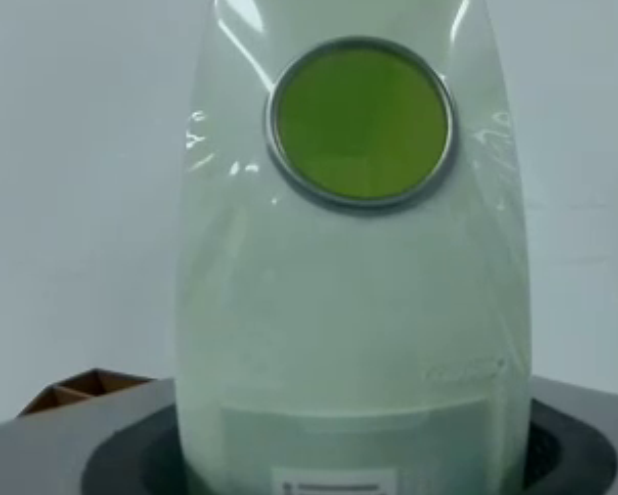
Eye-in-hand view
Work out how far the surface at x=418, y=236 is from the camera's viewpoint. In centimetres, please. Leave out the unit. 7
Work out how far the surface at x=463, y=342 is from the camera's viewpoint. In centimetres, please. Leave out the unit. 7
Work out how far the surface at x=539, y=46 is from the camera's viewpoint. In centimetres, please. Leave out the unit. 48
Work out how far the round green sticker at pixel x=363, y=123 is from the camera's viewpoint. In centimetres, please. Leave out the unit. 7
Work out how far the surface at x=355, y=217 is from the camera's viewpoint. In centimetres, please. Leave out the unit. 7
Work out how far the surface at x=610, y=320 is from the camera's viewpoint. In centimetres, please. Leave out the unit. 45
